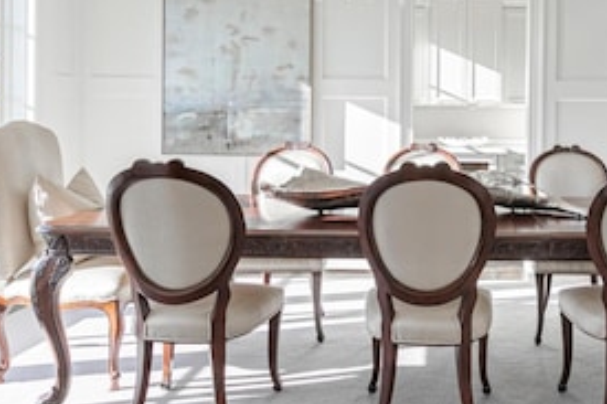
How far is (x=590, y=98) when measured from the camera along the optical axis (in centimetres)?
455

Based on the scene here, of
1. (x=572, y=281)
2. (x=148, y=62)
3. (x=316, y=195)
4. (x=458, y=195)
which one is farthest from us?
(x=148, y=62)

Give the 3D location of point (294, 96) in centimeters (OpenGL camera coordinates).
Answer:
(-4, 82, -502)

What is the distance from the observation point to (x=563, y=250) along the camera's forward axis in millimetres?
2272

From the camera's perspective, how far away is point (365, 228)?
222 cm

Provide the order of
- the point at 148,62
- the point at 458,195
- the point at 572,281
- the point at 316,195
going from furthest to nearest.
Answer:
the point at 148,62
the point at 572,281
the point at 316,195
the point at 458,195

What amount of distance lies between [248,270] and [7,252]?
110cm

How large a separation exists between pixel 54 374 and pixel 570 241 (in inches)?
91.0

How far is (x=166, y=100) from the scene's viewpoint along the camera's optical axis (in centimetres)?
523

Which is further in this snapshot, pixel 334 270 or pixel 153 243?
pixel 334 270

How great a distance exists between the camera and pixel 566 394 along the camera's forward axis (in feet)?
8.57

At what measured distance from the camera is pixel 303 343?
11.3 feet

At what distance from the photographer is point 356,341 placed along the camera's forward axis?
3.43 meters

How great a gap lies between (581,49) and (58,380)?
3877mm

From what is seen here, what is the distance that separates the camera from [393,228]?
7.21 ft

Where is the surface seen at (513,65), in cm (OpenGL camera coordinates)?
(189, 123, -549)

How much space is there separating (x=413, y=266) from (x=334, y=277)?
257cm

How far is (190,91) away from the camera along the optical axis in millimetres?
5179

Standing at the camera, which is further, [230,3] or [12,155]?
[230,3]

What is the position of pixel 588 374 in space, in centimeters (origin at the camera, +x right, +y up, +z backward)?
(127, -77, -279)

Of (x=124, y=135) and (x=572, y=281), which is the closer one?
(x=572, y=281)

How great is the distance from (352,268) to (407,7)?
200 centimetres

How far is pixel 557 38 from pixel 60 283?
3629 mm
